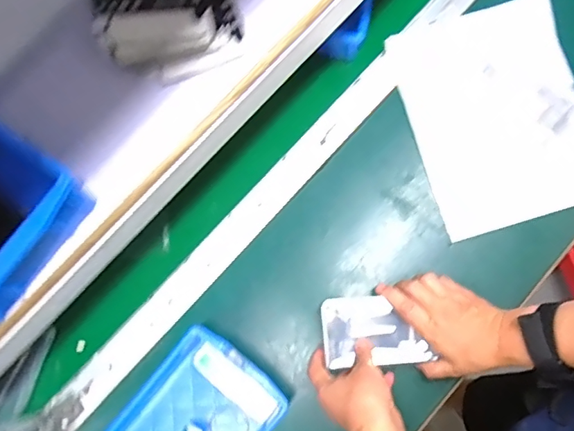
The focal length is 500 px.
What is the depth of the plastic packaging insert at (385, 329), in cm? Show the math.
Edge pixels: (326, 367), (436, 356)
Physical span ≈ 12.6 cm
Span in pixels = sqrt((436 - 326)^2 + (367 - 356)^2) = 111 px
Depth = focal length * physical span / span in pixels = 500 * 12.6 / 111 = 56.8 cm
